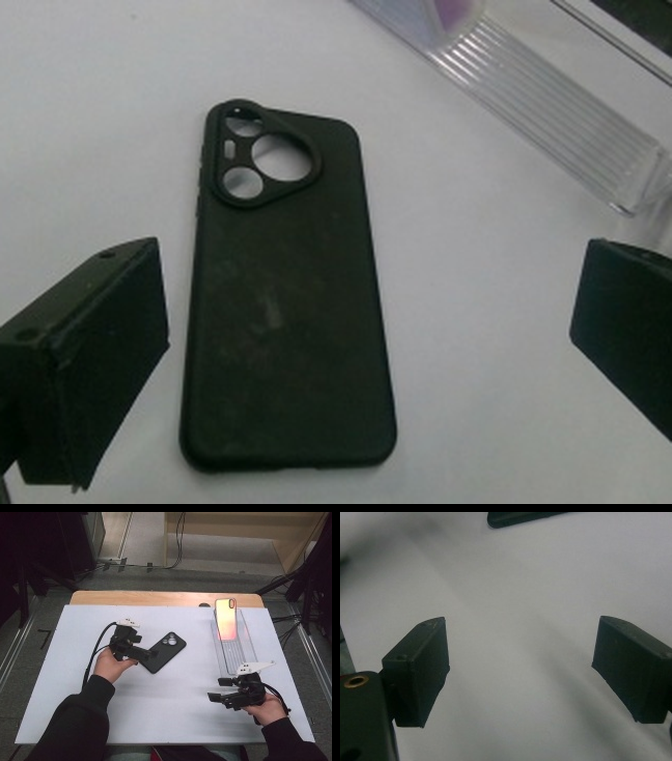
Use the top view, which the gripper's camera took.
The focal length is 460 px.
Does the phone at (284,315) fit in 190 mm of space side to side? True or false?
true

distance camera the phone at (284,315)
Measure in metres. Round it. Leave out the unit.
0.18

